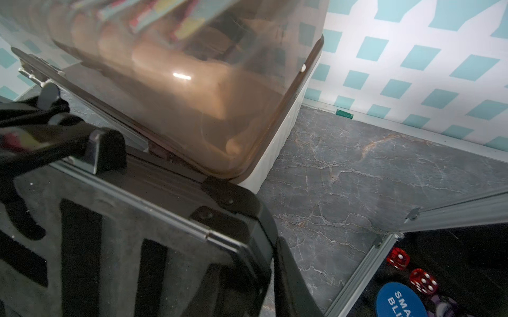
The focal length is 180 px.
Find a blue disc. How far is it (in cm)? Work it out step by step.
Location: (397, 302)
Opposite edges: (376, 299), (420, 299)
Apparent size = 420 - 376 = 44 px
True size: about 4.5 cm
Distance from the camera = focal length * true size / apparent size = 180 * 4.5 / 44 = 18.4 cm
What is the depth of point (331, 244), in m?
0.228
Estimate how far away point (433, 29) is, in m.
0.218
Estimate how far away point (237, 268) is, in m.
0.066
